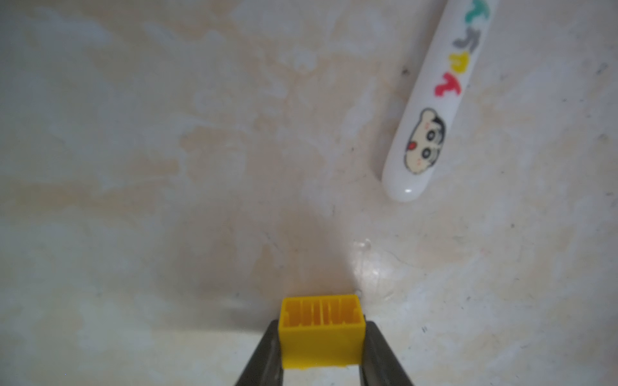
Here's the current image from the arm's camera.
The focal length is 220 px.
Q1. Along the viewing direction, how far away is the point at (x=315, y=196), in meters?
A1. 0.075 m

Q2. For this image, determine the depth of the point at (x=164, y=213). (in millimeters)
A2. 70 mm

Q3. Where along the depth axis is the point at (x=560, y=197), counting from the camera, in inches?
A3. 3.5 in

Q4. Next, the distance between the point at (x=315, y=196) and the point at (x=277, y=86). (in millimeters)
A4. 34 mm

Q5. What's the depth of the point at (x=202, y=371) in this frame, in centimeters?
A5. 9.5 cm

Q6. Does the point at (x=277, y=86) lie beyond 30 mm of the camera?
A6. yes

